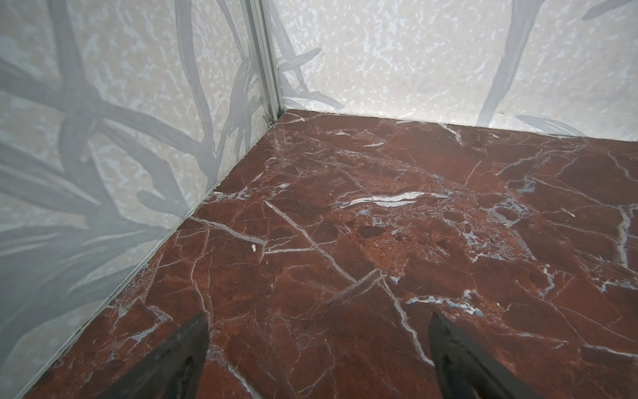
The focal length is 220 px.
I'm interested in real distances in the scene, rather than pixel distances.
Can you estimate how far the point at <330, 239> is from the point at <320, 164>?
The segment joining the point at <320, 164> and the point at <330, 239> has a length of 12.1 centimeters.
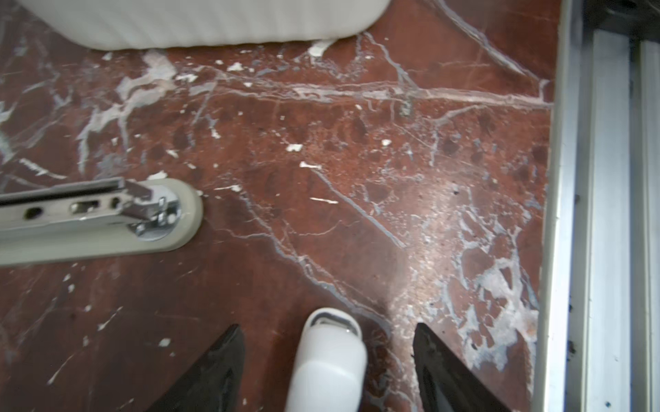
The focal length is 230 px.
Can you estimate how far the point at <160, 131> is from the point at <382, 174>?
The segment joining the point at <382, 174> and the point at <160, 131> has a length of 13.8 centimeters.
